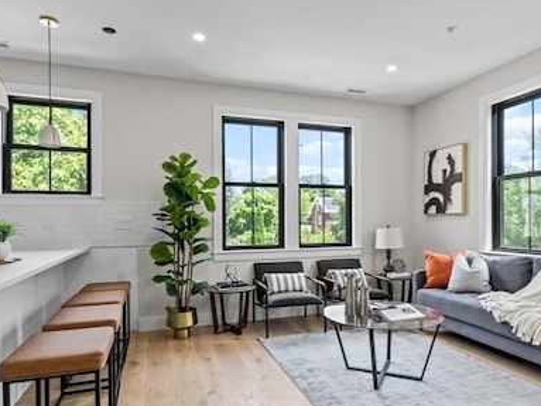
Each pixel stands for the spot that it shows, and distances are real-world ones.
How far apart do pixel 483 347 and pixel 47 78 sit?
505 centimetres

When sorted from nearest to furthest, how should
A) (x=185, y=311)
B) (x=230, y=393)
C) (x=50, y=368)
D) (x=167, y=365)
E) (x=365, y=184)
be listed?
(x=50, y=368) < (x=230, y=393) < (x=167, y=365) < (x=185, y=311) < (x=365, y=184)

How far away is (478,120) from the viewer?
14.7ft

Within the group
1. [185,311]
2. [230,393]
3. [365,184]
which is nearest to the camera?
[230,393]

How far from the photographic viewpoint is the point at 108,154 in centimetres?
441

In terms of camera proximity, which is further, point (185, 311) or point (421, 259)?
point (421, 259)

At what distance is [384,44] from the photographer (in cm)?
374

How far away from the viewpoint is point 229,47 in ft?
12.6

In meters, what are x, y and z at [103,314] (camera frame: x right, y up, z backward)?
(-1.05, -0.71, -2.55)

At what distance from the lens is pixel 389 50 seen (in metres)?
3.86

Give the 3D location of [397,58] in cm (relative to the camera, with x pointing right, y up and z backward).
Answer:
(129, 145, -405)

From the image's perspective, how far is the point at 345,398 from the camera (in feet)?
8.48

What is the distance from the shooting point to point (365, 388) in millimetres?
2725

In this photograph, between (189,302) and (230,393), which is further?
(189,302)

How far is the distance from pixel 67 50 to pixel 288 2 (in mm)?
2259

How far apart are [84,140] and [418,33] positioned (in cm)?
353

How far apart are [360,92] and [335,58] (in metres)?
1.16

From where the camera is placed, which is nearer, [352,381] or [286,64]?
[352,381]

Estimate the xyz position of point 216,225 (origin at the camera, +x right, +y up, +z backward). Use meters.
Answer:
(-0.62, -0.27, -4.71)

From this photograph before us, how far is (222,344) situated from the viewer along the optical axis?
3871 mm

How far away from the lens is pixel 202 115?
4734 mm

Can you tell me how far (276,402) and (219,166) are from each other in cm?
285

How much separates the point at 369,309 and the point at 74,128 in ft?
11.8
